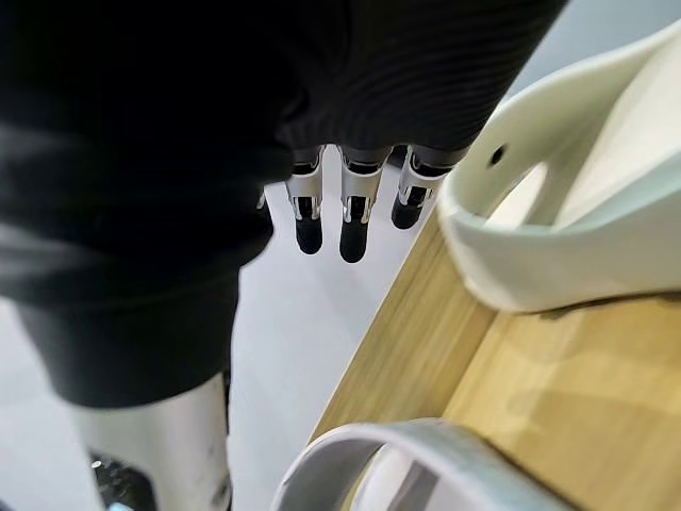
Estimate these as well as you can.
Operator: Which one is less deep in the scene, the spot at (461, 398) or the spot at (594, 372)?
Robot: The spot at (594, 372) is the nearer one.
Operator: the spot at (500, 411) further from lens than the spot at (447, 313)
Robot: no
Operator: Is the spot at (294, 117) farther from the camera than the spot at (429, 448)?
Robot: no
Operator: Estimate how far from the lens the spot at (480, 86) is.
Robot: 6.2 cm from the camera.
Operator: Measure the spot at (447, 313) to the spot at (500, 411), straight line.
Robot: approx 12.6 cm
